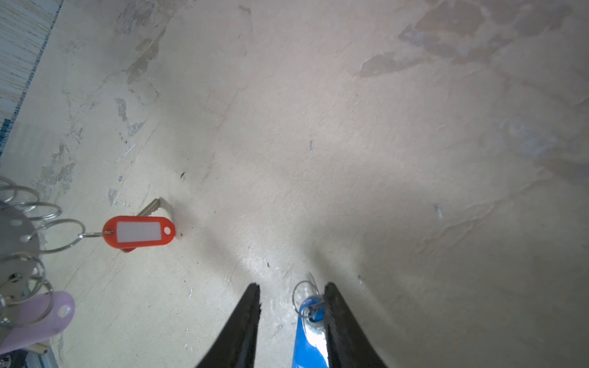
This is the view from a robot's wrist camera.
**Question:** Which is at less depth: the surface at (300, 93) or the surface at (444, 223)?
**Answer:** surface at (444, 223)

**Question:** Estimate depth: the surface at (243, 64). In cm, please. Number only.
**Answer:** 17

**Question:** between the surface at (136, 309) and the surface at (339, 124) which is further from camera
**Answer:** surface at (136, 309)

**Question:** What's nearer the camera in this picture, the surface at (447, 293) or the surface at (410, 34)?
**Answer:** surface at (447, 293)

**Question:** In three-dimensional space, how far apart are the surface at (243, 64) and the surface at (410, 34) in cm? Number only.
**Answer:** 12

**Question:** Q: distance between the surface at (300, 93) and the surface at (447, 293) in cm? Number only.
**Answer:** 14

